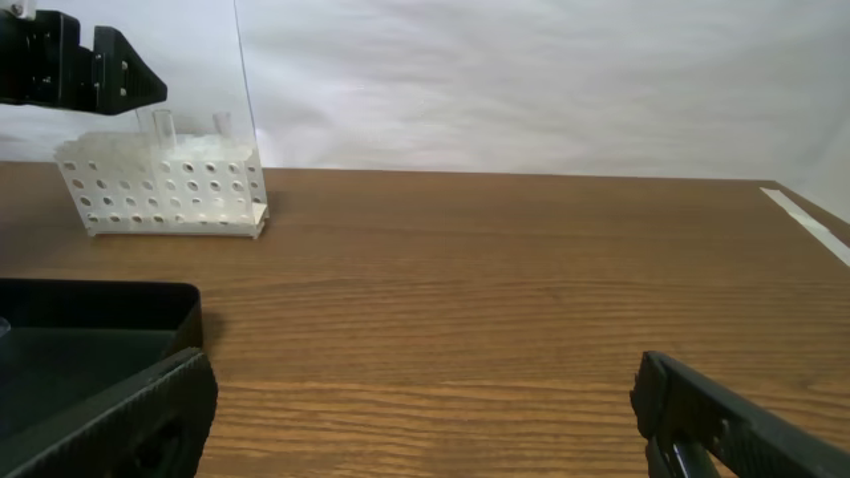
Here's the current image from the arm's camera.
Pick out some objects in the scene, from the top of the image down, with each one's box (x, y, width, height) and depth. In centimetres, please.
white test tube rack: [54, 110, 214, 128], 43.1 cm
black plastic bin: [0, 279, 202, 167], 32.1 cm

